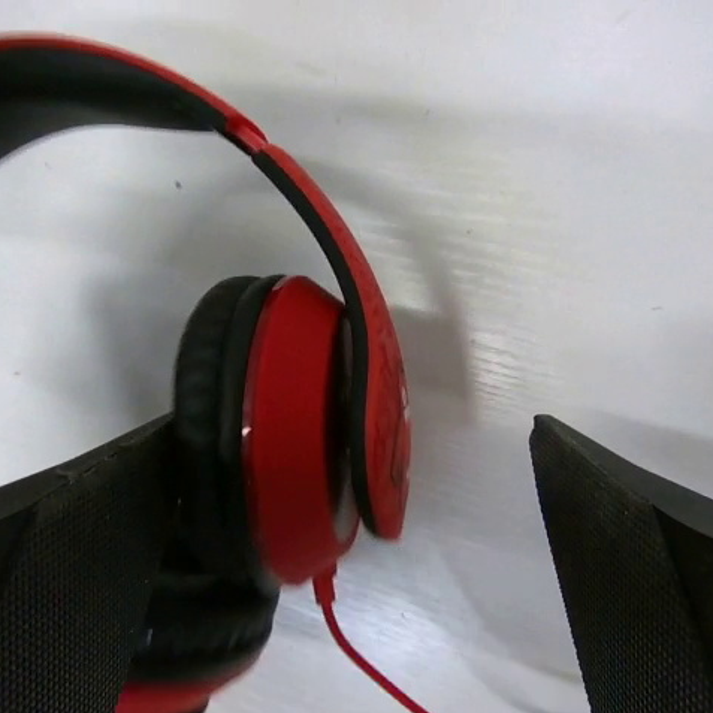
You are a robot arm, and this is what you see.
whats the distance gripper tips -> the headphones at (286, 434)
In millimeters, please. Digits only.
21

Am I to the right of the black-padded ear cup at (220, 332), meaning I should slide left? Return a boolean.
true

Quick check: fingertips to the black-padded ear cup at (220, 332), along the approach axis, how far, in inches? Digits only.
0.5

